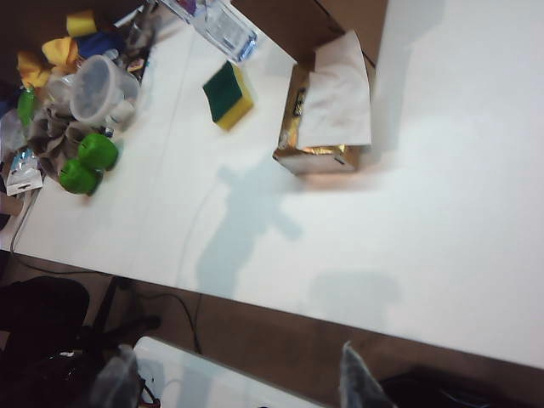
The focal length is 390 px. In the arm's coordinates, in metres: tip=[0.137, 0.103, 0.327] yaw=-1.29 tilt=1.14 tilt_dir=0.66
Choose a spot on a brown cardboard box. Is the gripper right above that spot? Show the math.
Brown cardboard box: pixel (301, 25)
Going straight down, the gripper lands at: (509, 384)
Error right in the image ≈ -0.111 m
Error up in the image ≈ 0.370 m
Image right, in the arm's axes = (cos(yaw), sin(yaw)) = (cos(-1.29), sin(-1.29)) = (0.277, -0.961)
Image up, in the arm's axes = (-sin(yaw), cos(yaw)) = (0.961, 0.277)
Move = error right × image right + error up × image up = -0.111 × (0.277, -0.961) + 0.370 × (0.961, 0.277) = (0.325, 0.209) m
New position = tip + move = (0.137, 0.103) + (0.325, 0.209) = (0.462, 0.312) m
Length of the move = √(0.325² + 0.209²) = 0.386 m
Lined up (within 0.02 m)? 0.386 ≥ 0.02, so no
